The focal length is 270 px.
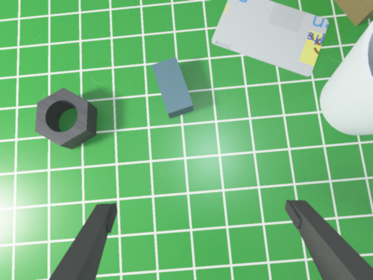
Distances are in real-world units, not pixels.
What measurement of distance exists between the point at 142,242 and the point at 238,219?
0.242ft

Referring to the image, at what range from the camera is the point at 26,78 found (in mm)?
230

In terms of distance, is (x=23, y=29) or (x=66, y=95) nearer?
(x=66, y=95)

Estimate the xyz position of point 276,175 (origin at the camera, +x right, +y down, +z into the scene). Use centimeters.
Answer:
(6.9, 2.7, 20.9)

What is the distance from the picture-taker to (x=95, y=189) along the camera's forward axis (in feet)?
0.696

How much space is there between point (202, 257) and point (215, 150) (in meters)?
0.080

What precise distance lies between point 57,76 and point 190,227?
0.165 m

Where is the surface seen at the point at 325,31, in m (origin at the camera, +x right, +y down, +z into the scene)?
(0.115, -0.090, 0.226)

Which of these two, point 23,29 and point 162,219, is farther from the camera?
point 23,29

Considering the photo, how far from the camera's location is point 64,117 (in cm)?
22.3

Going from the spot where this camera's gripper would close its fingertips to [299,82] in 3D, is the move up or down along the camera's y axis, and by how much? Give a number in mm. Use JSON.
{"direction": "up", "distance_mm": 76}

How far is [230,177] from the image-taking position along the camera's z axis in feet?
0.688

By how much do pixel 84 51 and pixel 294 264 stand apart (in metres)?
0.236

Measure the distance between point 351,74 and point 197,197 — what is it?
0.129 metres

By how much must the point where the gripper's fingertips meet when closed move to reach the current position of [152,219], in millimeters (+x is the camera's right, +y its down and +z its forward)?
(-33, 31, 81)

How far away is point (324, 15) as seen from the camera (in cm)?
22.9

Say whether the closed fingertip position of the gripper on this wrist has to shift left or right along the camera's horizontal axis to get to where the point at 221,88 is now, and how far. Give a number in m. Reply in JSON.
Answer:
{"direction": "right", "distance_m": 0.022}

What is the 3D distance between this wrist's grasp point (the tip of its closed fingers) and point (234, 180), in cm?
8.9

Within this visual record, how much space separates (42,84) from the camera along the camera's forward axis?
0.749 feet

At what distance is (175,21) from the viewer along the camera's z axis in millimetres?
234

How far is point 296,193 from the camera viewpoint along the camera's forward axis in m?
0.206

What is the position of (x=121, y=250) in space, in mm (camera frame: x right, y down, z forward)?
(-49, 83, 204)

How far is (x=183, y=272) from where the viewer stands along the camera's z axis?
0.199m

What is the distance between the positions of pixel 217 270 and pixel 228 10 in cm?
20.9
